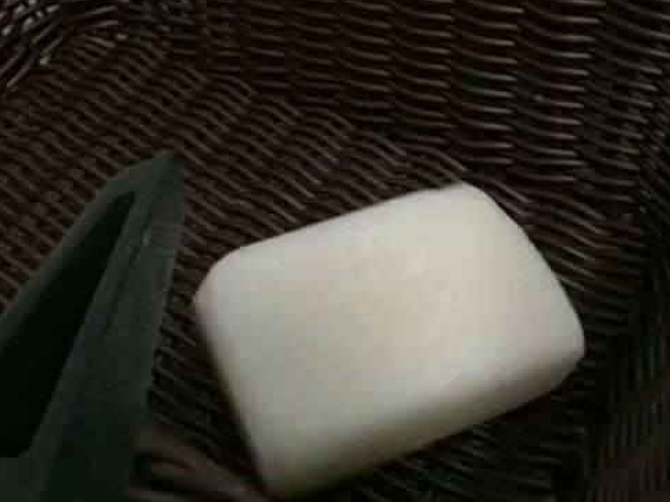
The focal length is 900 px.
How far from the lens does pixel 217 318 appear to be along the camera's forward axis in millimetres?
239

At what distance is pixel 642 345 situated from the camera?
23.5 centimetres

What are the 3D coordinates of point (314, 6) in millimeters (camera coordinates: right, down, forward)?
(-6, -81, 297)

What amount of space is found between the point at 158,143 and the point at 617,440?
185 millimetres

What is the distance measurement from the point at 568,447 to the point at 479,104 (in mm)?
112

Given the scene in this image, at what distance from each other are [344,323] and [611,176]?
0.106 metres

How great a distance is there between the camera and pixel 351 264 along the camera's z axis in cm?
24.1

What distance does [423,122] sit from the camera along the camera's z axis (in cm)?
30.5

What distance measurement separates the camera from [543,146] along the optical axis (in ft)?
0.939

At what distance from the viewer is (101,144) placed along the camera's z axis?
0.318m

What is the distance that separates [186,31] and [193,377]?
0.141m

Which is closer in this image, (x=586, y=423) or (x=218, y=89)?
(x=586, y=423)

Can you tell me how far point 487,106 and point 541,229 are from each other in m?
0.044

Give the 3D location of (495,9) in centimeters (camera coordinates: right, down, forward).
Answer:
(4.8, -7.2, 26.4)

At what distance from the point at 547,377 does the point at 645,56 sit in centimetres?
9.5

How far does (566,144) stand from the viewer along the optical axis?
0.281 metres

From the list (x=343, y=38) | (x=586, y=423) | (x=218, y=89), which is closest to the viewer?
(x=586, y=423)

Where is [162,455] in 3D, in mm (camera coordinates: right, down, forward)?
(-28, 33, 150)

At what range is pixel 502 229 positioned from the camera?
244 mm

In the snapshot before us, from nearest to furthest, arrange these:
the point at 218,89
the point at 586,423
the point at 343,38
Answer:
the point at 586,423 → the point at 343,38 → the point at 218,89

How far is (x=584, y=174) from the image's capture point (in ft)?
0.930
